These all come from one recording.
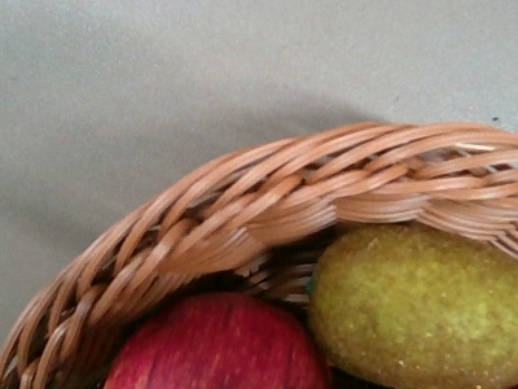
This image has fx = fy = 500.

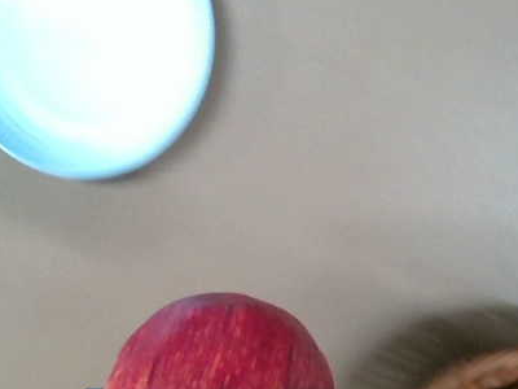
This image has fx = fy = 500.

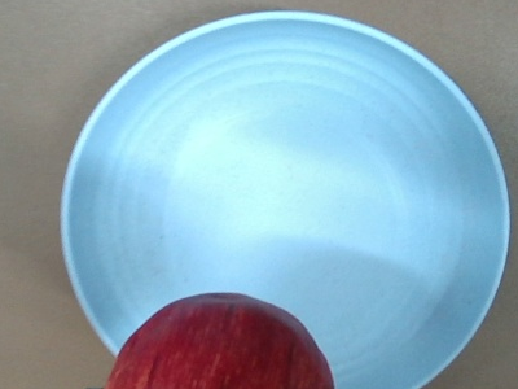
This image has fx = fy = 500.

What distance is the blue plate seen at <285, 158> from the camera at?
232 mm
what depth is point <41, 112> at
240 mm
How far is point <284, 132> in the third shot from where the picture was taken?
229 mm
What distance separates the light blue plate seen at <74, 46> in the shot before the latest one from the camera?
373 mm
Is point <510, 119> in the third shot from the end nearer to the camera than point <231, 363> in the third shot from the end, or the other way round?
point <231, 363> in the third shot from the end
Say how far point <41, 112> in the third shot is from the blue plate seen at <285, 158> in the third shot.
117 mm
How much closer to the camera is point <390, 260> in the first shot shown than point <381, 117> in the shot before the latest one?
237 mm
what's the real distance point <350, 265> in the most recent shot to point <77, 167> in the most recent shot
135 mm
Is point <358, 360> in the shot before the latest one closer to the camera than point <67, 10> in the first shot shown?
no
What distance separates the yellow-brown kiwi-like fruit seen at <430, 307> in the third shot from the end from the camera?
126 mm
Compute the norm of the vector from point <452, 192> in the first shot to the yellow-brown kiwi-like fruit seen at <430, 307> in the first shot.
30 mm
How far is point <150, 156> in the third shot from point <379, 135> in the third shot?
103 mm
